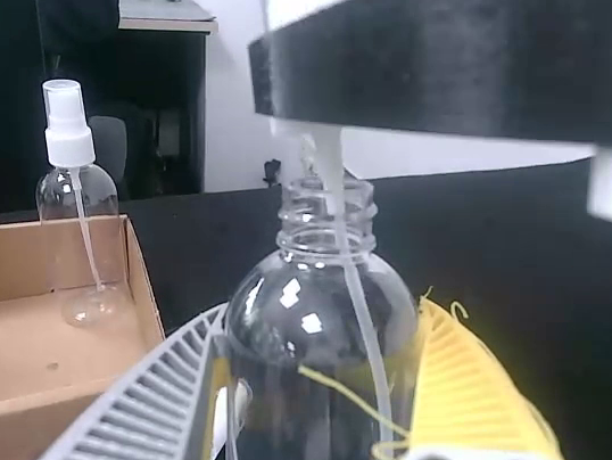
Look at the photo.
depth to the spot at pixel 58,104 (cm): 26.5
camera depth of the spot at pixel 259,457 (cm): 11.1
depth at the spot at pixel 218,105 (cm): 173.5
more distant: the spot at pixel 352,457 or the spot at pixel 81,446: spot at pixel 352,457
